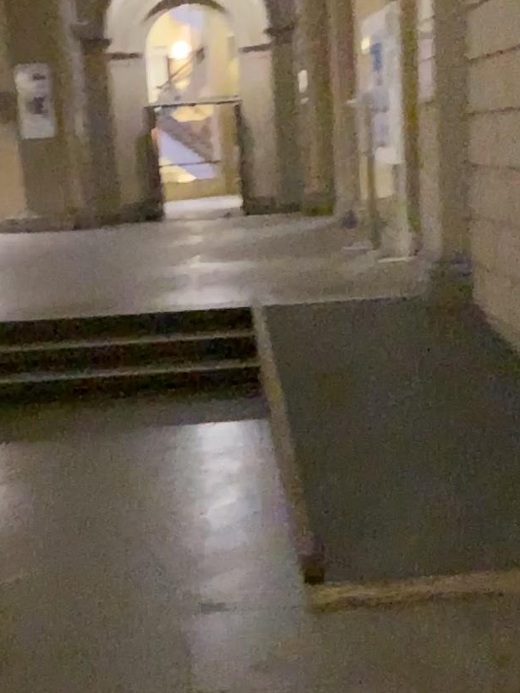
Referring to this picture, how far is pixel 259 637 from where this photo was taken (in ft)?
12.4

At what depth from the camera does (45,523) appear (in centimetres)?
496

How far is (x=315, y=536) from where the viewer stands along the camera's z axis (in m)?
4.34

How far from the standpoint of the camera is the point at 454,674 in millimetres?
3426
